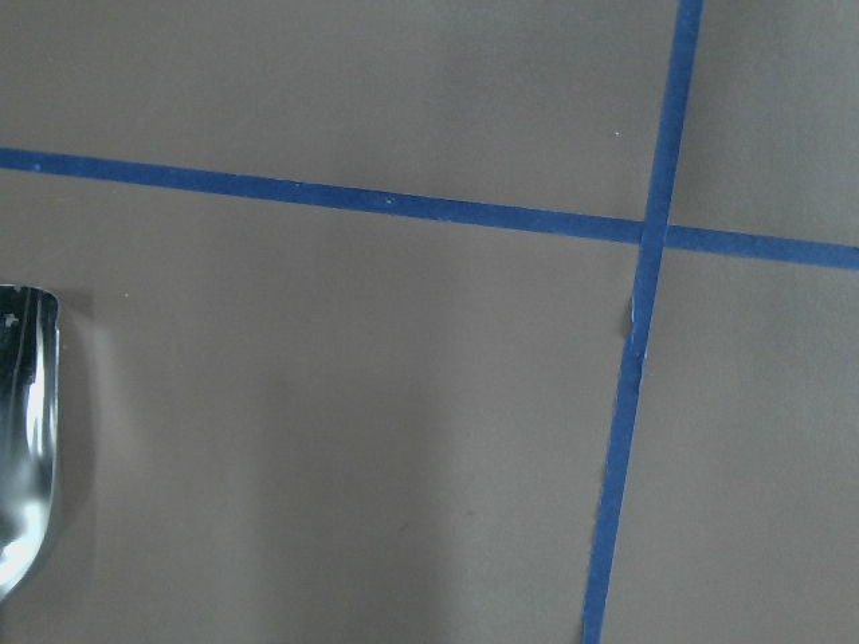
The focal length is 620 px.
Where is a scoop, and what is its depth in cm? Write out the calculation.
Position in the image: (28, 309)
Edges: (29, 287), (29, 569)
Size in the image = 569 - 287 = 282 px
True size ~ 13.6 cm
Depth = focal length * true size / size in the image = 620 * 13.6 / 282 = 29.9 cm
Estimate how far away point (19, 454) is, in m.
0.292
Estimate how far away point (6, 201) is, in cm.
29.8
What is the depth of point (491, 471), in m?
0.288
